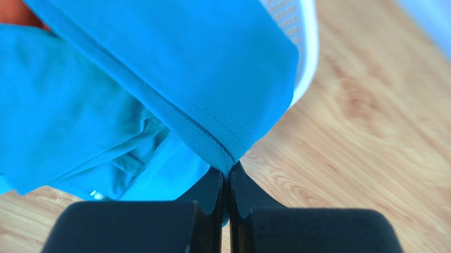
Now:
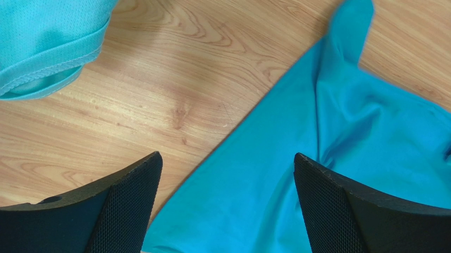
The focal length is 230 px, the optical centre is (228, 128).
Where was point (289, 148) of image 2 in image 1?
hidden
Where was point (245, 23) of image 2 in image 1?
[267, 146]
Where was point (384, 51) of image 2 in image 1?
[356, 176]
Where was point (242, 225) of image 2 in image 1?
out of view
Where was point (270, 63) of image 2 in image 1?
[279, 173]
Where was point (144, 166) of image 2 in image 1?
on the gripper
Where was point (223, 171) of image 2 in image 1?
hidden
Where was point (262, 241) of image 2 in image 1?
out of view
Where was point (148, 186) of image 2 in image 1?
on the gripper
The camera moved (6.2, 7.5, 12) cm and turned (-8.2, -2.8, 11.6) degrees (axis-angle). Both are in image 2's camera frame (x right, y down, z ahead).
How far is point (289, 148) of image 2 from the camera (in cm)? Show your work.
Match in image 1: hidden, so can't triangulate
Depth ≈ 30.4 cm
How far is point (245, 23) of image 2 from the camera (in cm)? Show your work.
Match in image 1: (267, 146)
Lens distortion: small
With the camera's turn undone = (267, 146) rotated by (8.2, 2.8, -11.6) degrees = (278, 104)
Shift in y = 104 − 23 = 81 px
Pixels from centre = 104 − 128 = -24 px
Depth = (focal length × move down − pixels from centre × move ahead) ÷ shift = (230 × 7.5 − (-24) × 12) ÷ 81 = (1725 − (-288)) ÷ 81 = 2013 ÷ 81 = 24.9 cm
